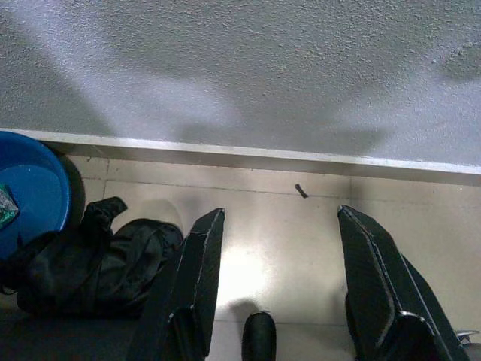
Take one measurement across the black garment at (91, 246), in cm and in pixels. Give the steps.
Actual size ~ 22.6 cm
Opposite edges: (91, 203), (91, 315)
Size in the image = 315 - 203 = 112 px
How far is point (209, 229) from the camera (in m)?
0.096
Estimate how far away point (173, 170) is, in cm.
72.7
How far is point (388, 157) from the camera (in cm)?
63.8
